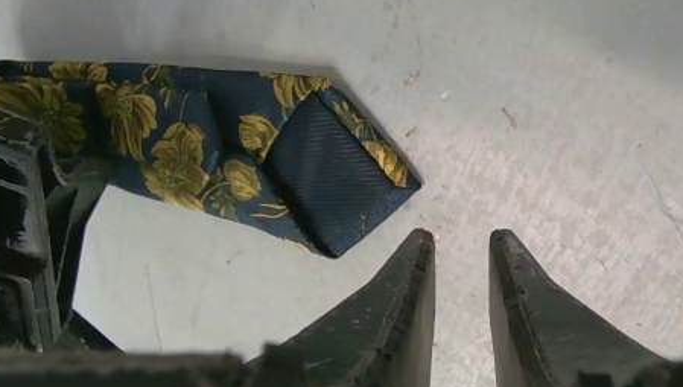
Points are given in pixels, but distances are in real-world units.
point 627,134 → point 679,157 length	0.6 inches.
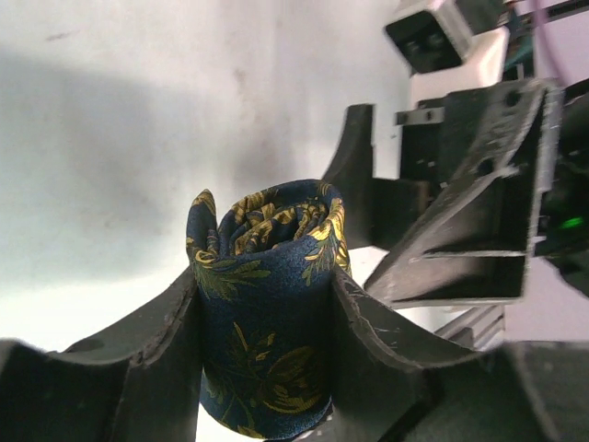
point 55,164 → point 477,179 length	7.8 inches.
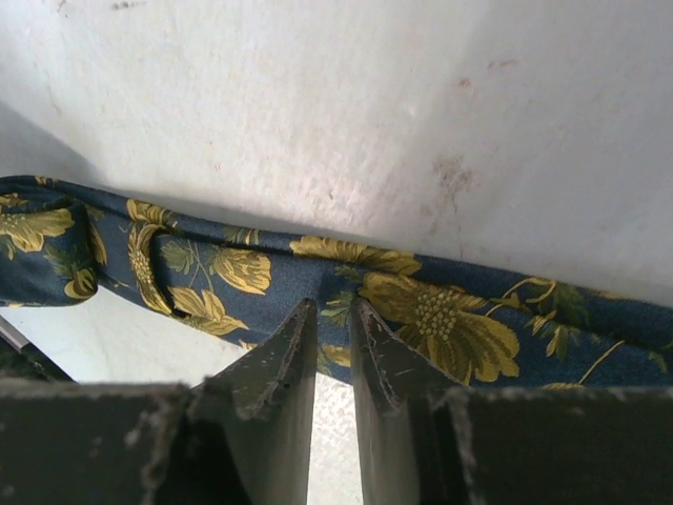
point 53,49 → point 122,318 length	5.2 inches.
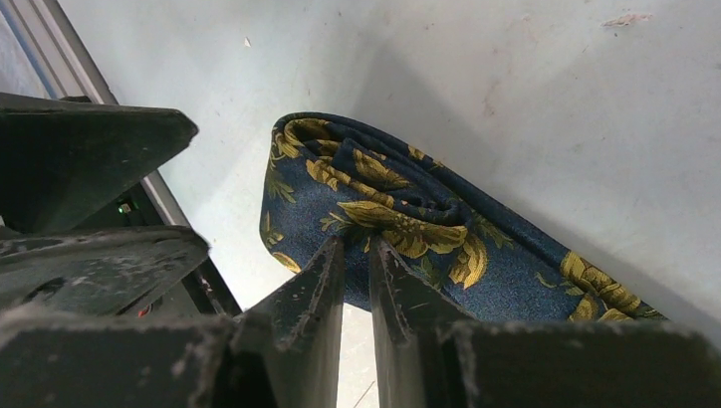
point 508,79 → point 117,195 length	6.1 inches.
